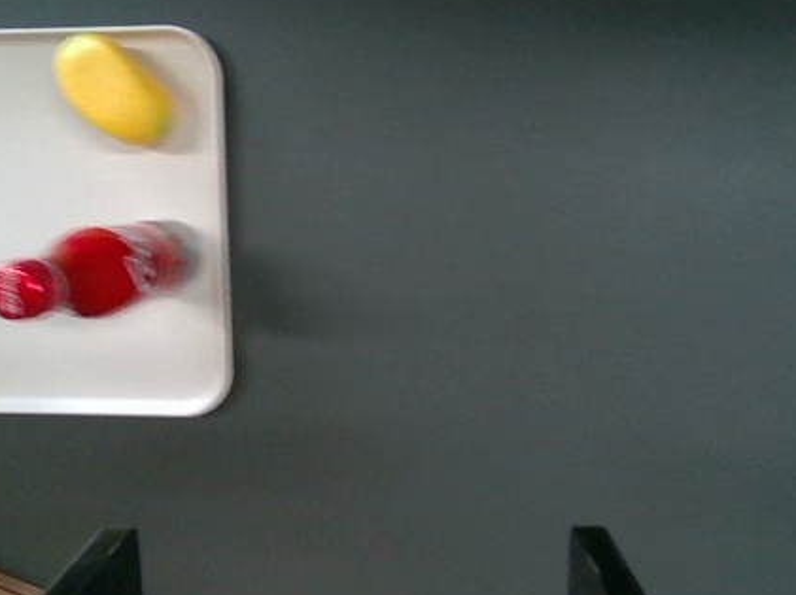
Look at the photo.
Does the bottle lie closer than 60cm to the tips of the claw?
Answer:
Yep
